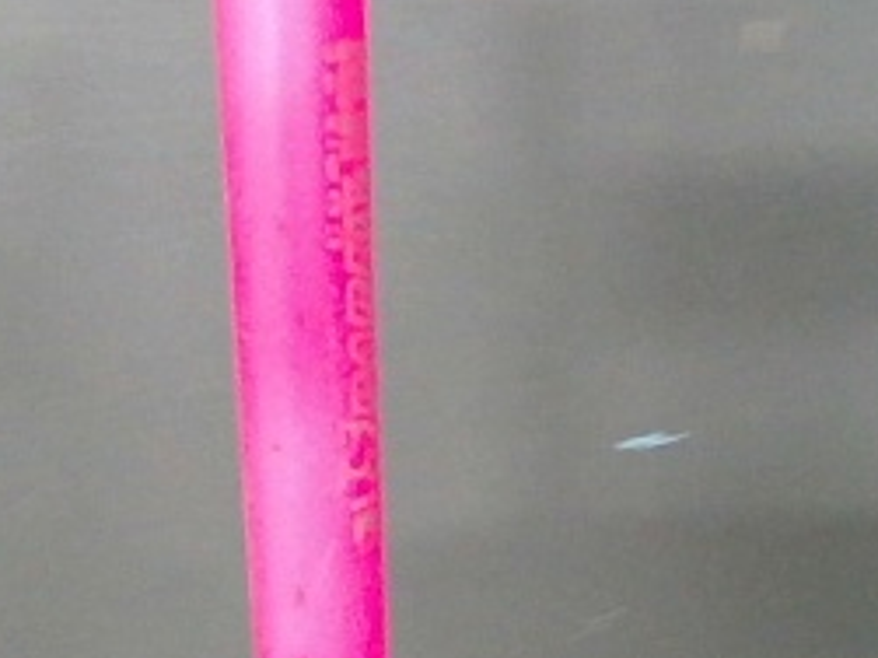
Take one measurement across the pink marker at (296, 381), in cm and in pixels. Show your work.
Real size ≈ 1.5 cm
Edge pixels: (239, 384), (375, 378)
Size in the image = √((375 − 239)² + (384 − 378)²) = 136 px
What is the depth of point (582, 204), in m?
0.268
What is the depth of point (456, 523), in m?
0.288
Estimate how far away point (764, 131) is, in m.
0.261
